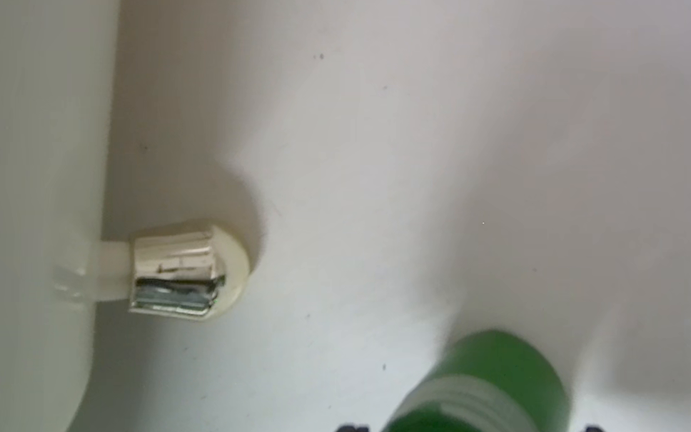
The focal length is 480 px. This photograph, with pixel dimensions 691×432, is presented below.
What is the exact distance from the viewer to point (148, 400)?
0.183 m

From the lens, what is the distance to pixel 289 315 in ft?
0.467

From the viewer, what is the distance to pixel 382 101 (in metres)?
0.113

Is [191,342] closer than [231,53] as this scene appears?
No

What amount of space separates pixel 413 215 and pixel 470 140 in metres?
0.022

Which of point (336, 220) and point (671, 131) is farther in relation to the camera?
point (336, 220)

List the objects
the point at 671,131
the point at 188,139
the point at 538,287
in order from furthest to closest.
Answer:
the point at 188,139, the point at 538,287, the point at 671,131

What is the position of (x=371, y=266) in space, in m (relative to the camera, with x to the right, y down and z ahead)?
(0.008, 0.012, 0.124)

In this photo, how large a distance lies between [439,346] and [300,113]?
2.54 inches

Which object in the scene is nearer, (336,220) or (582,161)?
(582,161)

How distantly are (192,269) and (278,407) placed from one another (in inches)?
1.86

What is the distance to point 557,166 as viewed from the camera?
3.70 inches

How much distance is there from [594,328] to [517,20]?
0.064m

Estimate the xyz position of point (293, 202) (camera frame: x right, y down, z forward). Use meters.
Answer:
(-0.012, -0.004, 0.134)

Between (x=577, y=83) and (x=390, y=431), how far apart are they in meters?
0.071

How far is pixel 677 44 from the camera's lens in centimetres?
7.7

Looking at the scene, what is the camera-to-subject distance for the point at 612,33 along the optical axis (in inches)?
3.27

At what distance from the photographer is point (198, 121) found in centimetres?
14.6

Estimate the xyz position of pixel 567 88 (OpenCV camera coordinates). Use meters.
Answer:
(0.046, -0.024, 0.090)

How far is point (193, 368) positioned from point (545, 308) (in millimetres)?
114

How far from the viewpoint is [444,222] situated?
4.36 inches

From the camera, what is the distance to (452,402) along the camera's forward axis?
0.081 meters

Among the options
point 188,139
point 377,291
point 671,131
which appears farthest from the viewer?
point 188,139
